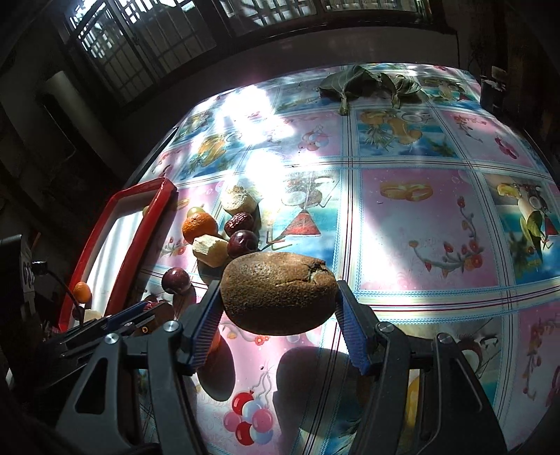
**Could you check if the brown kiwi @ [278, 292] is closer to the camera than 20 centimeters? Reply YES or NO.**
YES

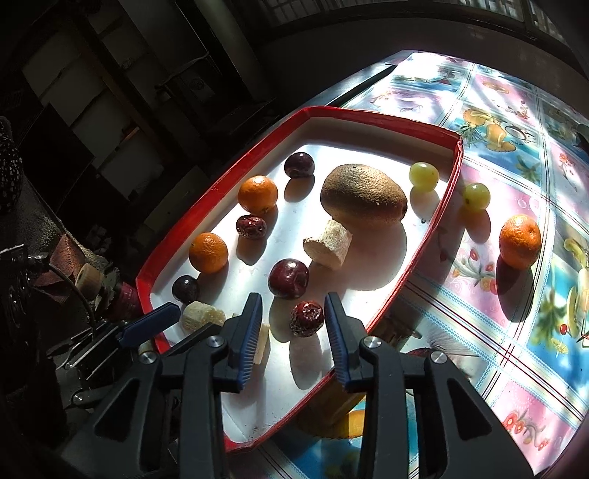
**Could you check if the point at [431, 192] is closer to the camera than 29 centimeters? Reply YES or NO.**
YES

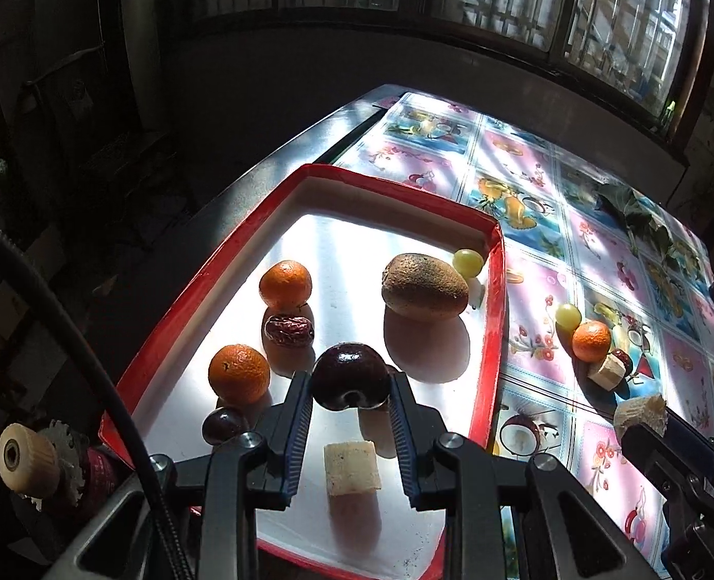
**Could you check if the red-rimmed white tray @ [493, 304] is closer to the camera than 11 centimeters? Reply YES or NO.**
NO

